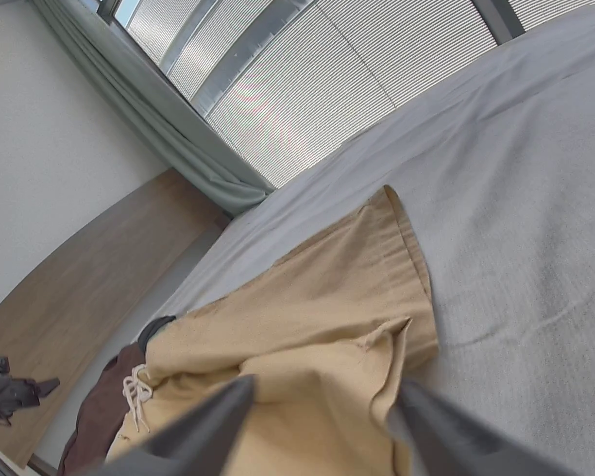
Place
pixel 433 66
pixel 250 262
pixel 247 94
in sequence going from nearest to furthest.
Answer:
pixel 250 262 → pixel 433 66 → pixel 247 94

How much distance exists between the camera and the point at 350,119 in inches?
41.61

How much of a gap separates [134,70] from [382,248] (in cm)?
149.0

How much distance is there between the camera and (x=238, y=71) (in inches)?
42.53

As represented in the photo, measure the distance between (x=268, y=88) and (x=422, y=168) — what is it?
3.383 ft

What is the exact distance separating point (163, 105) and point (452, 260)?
1.401 metres

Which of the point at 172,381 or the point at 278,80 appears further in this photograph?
the point at 278,80

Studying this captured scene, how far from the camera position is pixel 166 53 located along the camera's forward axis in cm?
112.0

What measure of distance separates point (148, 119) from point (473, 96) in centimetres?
136.5

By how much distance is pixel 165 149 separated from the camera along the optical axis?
1.193 meters

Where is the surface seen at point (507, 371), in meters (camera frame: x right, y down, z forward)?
(0.090, 0.058, 0.078)

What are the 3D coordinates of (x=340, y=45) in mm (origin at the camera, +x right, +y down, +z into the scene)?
(164, -807, 894)

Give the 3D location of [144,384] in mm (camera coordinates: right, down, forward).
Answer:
(-248, 227, 332)

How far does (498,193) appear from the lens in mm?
162

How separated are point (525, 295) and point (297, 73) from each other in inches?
46.87

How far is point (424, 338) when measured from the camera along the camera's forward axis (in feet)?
0.374

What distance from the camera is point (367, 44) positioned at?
2.828ft

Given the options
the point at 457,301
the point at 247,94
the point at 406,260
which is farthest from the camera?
the point at 247,94

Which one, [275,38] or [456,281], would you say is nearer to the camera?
[456,281]

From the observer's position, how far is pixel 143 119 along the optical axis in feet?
3.768

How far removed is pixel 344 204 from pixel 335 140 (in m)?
0.841

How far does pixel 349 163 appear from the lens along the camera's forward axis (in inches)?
24.27
